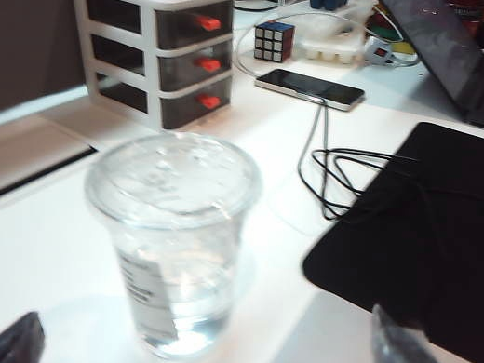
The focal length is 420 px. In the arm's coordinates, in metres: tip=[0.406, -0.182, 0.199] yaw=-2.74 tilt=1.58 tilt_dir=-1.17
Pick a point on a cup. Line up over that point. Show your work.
Cup: at (172, 241)
Where the gripper would land: below the image
Offset right in the image ≈ -0.027 m
Offset up in the image ≈ 0.094 m
Image right, in the arm's axes = (cos(yaw), sin(yaw)) = (cos(-2.74), sin(-2.74)) = (-0.920, -0.391)
Image up, in the arm's axes = (-sin(yaw), cos(yaw)) = (0.391, -0.920)
Move = offset right × image right + offset up × image up = -0.027 × (-0.920, -0.391) + 0.094 × (0.391, -0.920) = (0.062, -0.076) m
New position = tip + move = (0.406, -0.182) + (0.062, -0.076) = (0.468, -0.258) m
Distance to move = √(0.062² + (-0.076)²) = 0.098 m
Lined up already (within 0.02 m)? 0.098 ≥ 0.02, so no
